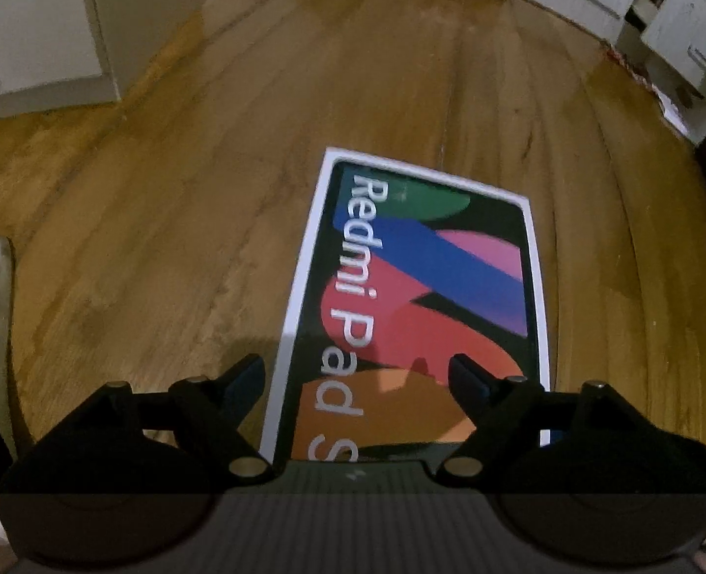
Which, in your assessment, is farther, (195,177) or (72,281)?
(195,177)

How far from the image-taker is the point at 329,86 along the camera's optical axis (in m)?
0.366

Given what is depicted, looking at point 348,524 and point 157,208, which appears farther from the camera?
point 157,208

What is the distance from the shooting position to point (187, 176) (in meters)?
0.284

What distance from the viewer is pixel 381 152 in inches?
13.05

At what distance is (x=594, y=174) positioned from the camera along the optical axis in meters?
0.398

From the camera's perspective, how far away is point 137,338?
0.725 feet

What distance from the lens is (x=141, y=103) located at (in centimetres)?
31.6

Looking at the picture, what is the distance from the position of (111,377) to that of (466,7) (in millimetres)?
867

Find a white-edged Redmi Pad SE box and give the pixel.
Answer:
(429, 286)

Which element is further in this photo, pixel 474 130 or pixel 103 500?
pixel 474 130

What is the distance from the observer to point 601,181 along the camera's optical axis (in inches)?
15.56

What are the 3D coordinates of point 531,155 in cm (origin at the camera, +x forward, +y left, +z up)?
(38.0, -21.2, 15.5)

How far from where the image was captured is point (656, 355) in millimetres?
292

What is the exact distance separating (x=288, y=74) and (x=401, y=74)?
0.141 m

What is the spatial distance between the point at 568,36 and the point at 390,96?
0.765 metres

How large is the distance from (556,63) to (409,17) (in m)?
0.319

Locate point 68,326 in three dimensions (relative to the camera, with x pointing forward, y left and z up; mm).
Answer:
(212, 211, -31)
